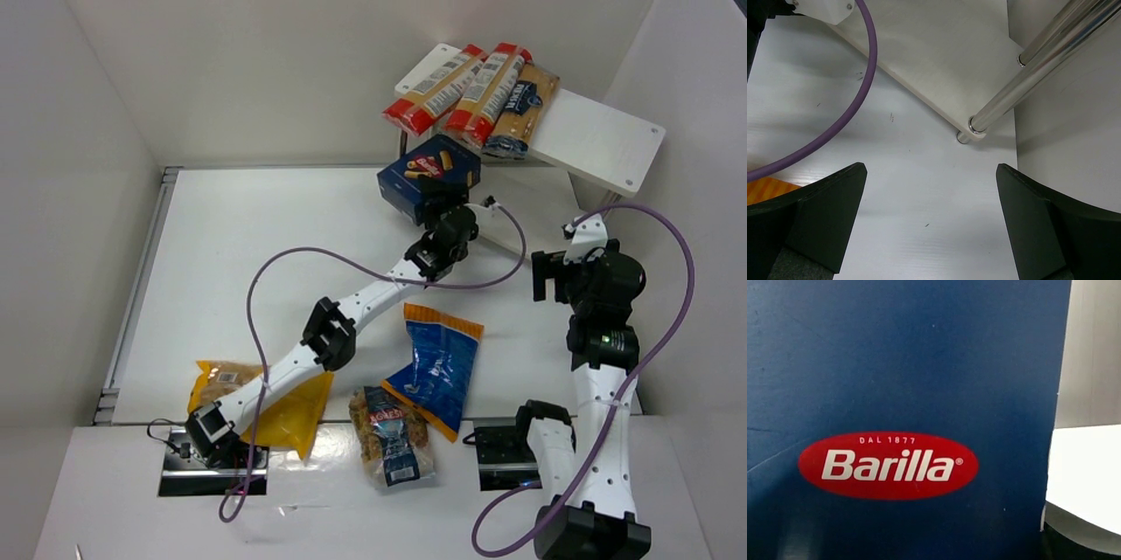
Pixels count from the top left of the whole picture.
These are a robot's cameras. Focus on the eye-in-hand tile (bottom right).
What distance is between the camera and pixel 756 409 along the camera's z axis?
7.0 cm

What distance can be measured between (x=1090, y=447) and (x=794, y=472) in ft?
0.806

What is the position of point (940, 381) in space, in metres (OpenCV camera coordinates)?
(0.001, -0.007, 0.070)

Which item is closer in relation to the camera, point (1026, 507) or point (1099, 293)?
point (1026, 507)

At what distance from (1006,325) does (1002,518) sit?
4.1 centimetres

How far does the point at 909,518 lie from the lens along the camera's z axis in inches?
3.05

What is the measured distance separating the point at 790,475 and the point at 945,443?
0.108 ft

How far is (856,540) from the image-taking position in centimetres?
7.8

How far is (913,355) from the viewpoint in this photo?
2.70 inches

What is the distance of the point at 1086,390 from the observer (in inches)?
6.80

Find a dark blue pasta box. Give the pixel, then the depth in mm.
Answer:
(889,369), 69 mm

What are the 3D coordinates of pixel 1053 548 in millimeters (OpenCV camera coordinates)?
(24, 26, 74)

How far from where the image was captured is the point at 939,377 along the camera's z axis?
7.0 centimetres

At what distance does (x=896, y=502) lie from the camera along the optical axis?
76 mm

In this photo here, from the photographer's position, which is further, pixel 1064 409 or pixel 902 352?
pixel 1064 409

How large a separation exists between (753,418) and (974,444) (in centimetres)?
4.5

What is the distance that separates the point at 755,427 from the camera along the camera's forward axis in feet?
0.231
